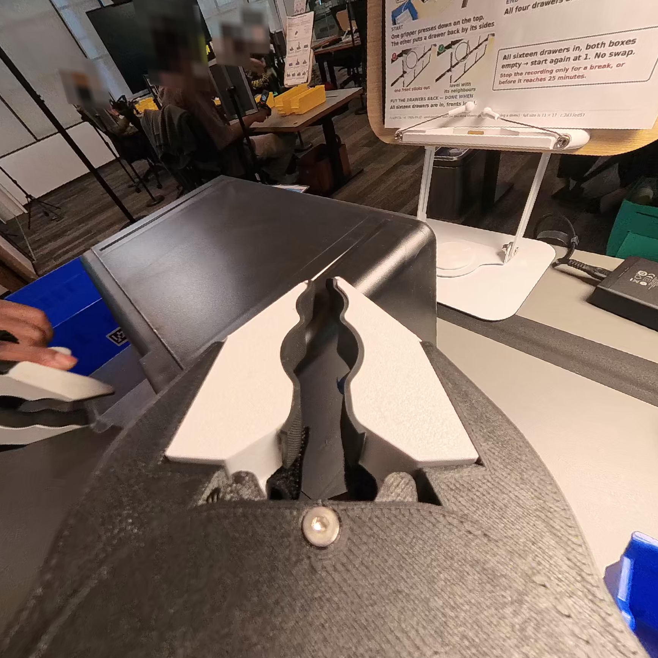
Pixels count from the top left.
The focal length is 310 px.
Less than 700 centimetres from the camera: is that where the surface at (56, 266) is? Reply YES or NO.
YES.

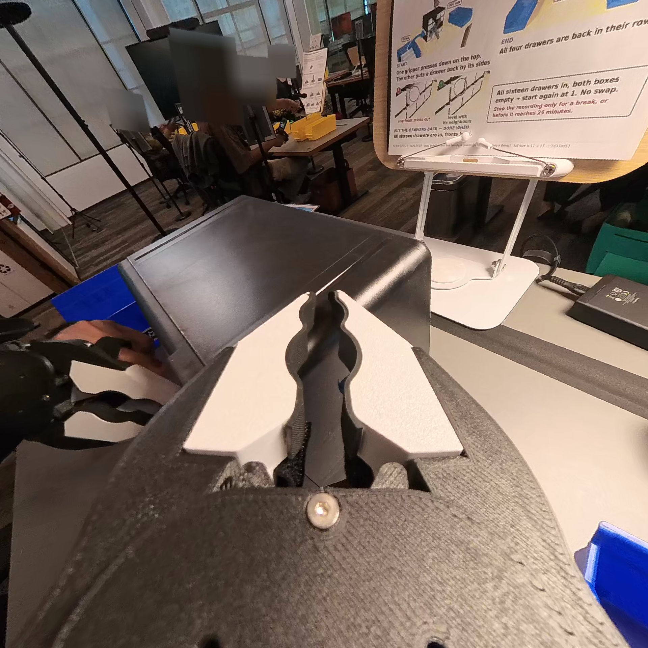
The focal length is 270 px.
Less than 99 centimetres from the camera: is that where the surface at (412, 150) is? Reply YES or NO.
YES.

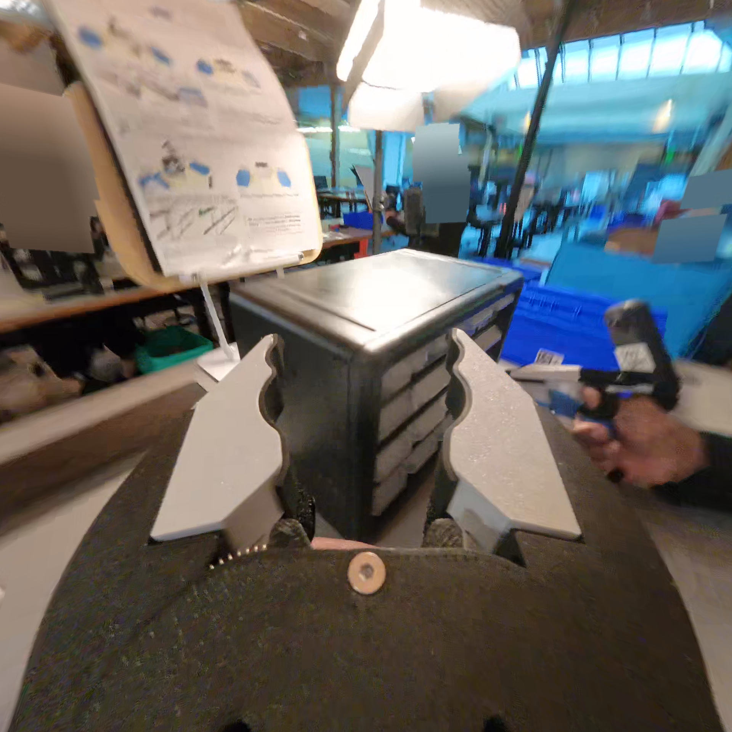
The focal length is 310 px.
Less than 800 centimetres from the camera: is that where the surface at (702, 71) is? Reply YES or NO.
YES.

